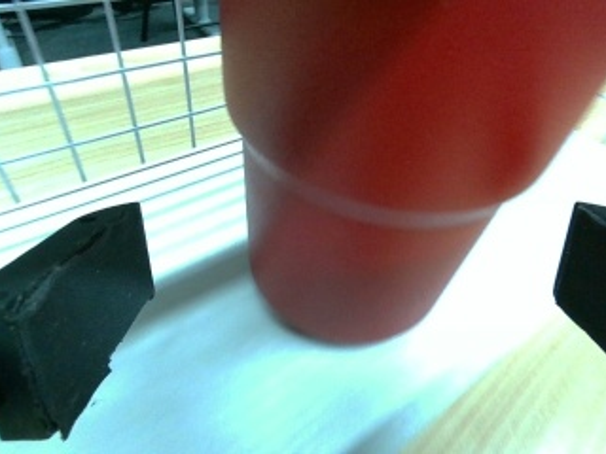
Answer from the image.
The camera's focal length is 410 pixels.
Give me the depth of the point at (502, 199). In centimetres, please. Just the number.
Answer:
8.5
How far from the camera would you say the red cup near (368, 190) is, in centimetres? Just the number.
Answer:
8.0
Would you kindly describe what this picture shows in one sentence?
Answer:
A close-up view shows a red, cup-like object with a pale ring around it standing on a white surface between two black gripper fingers, with a wire grid and light wood behind it.
Please compare the point at (438, 80) and the point at (152, 229) and say which is nearer to the camera.
Answer:
point at (438, 80)
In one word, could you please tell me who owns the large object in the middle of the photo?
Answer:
Unknown
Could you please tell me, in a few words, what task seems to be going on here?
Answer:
Possibly grasping a red cup-like object
